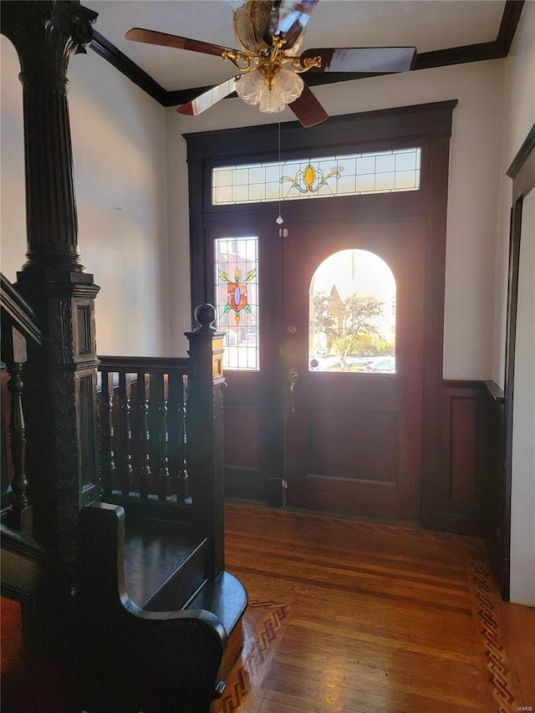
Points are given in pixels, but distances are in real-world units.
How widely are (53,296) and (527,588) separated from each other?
2.74m

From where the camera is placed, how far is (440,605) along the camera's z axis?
2.45 meters

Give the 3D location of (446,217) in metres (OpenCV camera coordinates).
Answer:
(1.27, -0.98, 3.20)

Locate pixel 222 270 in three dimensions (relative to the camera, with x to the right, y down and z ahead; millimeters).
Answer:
(-373, -718, 3779)

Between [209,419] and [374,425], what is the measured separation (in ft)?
5.67

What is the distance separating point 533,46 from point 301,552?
3096 mm

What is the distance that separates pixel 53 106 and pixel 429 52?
8.91ft

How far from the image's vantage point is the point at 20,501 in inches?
56.2

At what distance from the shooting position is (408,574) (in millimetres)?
2738

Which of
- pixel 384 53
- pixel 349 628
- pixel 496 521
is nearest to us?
pixel 384 53

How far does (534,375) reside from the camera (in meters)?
2.44

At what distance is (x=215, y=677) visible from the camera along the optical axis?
1477 millimetres

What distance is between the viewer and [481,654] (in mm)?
2092

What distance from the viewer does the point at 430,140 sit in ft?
10.5

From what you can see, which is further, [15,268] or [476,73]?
[476,73]

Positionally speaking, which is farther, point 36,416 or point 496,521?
point 496,521

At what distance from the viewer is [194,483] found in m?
2.21

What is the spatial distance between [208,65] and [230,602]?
341 cm

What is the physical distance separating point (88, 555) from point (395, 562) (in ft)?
6.78

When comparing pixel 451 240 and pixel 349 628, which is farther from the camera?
pixel 451 240

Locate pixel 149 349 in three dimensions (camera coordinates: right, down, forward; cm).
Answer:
(-94, -5, 362)

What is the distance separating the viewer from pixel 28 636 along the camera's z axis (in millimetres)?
1419

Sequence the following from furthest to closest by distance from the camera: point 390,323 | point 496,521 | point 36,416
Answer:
point 390,323
point 496,521
point 36,416
